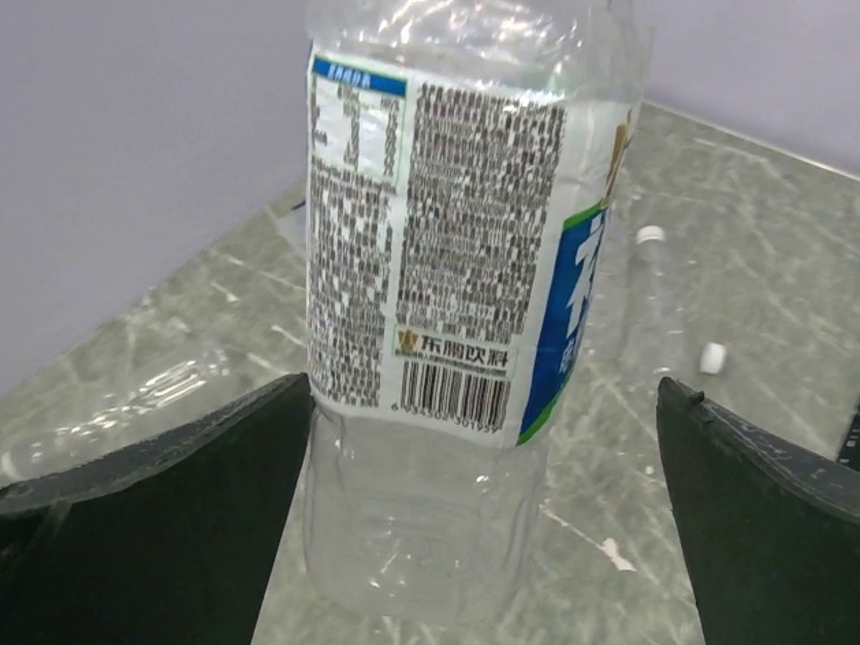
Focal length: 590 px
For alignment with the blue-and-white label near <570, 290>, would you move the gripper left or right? Going by the photo, right.
